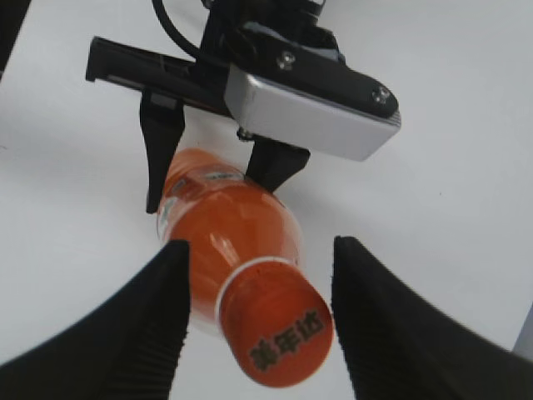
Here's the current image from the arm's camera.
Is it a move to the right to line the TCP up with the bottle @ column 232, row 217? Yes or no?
no
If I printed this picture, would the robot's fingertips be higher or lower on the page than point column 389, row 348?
higher
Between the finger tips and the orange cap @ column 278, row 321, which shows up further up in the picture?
the finger tips
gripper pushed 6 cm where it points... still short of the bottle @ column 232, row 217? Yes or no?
no
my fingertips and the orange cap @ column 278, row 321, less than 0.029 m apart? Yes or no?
yes
